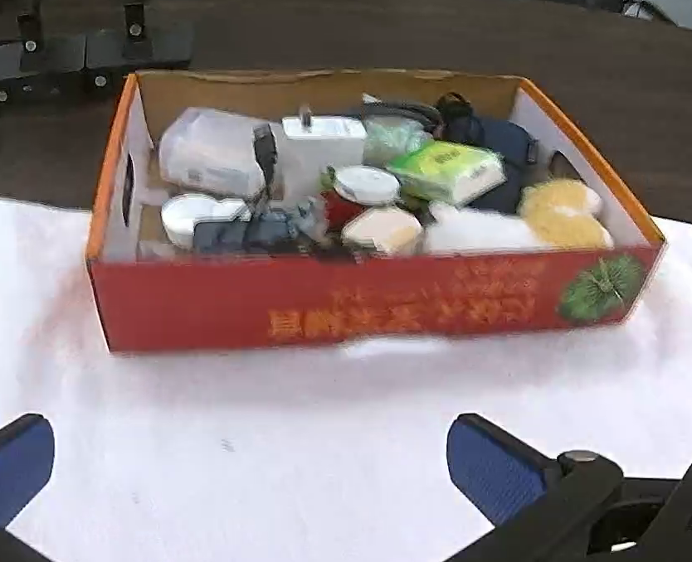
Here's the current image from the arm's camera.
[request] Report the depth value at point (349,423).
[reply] 0.315 meters
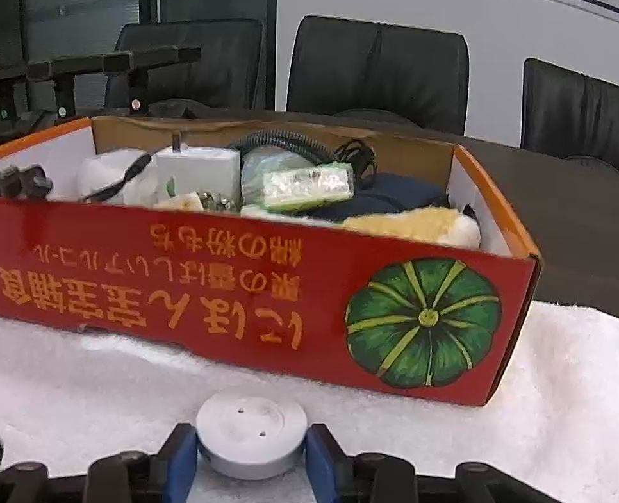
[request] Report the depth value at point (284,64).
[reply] 2.696 meters
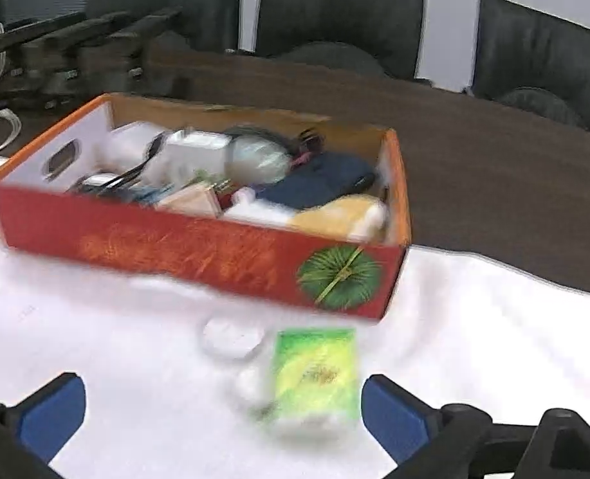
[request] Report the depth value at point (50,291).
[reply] 0.335 meters
